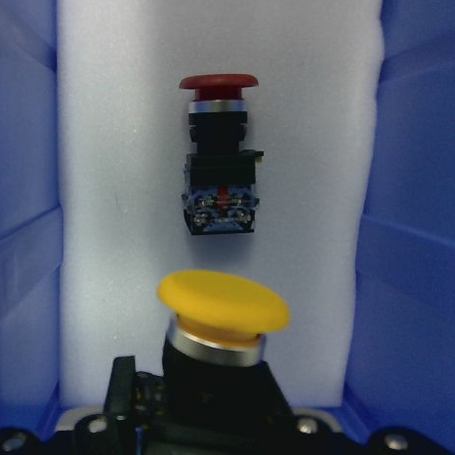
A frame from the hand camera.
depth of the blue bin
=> 21.7 centimetres.
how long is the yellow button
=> 4.3 centimetres.
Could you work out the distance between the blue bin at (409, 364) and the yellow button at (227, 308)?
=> 12.3 centimetres.
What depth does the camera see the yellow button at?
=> 15.2 centimetres.
